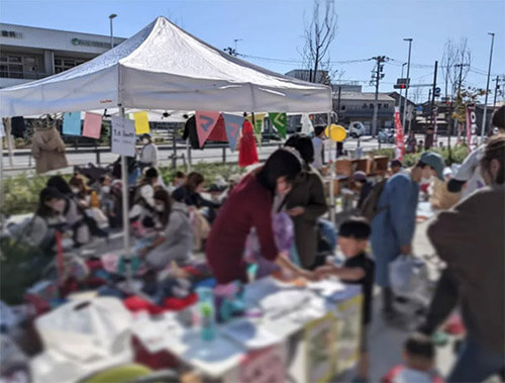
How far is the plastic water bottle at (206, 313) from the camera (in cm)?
141.8
